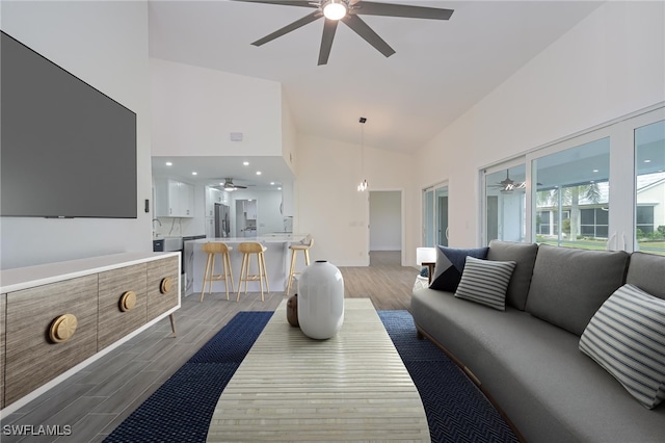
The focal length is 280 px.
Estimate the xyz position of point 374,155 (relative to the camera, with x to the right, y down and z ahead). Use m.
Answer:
(1.12, -1.75, 7.48)

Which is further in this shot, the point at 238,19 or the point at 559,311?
the point at 238,19

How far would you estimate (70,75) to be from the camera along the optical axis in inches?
77.4

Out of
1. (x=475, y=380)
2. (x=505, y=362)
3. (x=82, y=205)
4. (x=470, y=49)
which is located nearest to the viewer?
(x=505, y=362)

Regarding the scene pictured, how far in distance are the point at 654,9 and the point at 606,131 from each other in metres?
0.80

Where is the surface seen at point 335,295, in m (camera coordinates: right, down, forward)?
(0.01, 0.41, 1.55)

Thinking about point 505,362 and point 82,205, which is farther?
point 82,205

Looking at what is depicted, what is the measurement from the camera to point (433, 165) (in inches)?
234

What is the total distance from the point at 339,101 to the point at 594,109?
11.5ft

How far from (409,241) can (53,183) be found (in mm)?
6841

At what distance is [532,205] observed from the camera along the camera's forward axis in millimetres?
3254

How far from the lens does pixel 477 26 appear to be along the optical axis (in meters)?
2.68

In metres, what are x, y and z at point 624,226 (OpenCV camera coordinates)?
(2.26, 0.04, 2.17)

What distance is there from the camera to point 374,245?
11570 mm

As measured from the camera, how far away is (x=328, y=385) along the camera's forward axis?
116 centimetres

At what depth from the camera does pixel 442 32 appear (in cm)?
284

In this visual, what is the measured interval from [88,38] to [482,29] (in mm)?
3441

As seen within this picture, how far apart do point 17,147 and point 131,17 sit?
1926 millimetres

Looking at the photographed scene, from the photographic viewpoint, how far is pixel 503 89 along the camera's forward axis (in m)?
3.53

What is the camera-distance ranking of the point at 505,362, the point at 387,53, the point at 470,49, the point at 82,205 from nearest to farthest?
the point at 505,362 < the point at 82,205 < the point at 387,53 < the point at 470,49

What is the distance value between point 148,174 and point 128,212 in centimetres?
55

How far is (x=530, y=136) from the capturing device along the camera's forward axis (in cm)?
309

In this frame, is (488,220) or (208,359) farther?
(488,220)
